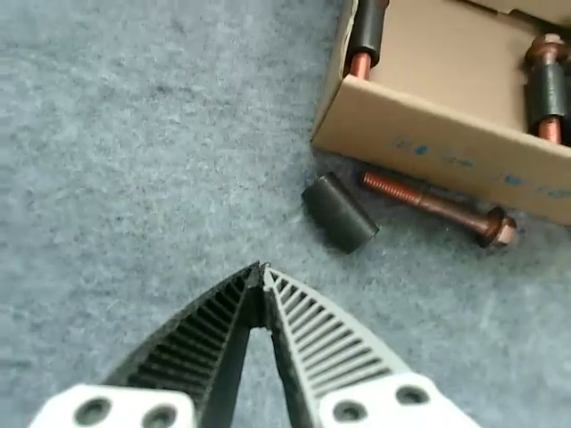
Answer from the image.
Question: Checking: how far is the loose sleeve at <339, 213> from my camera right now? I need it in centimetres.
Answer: about 17.2 cm

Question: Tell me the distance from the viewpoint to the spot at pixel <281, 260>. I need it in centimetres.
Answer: about 17.5 cm

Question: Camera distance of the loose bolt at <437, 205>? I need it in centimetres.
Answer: about 18.9 cm

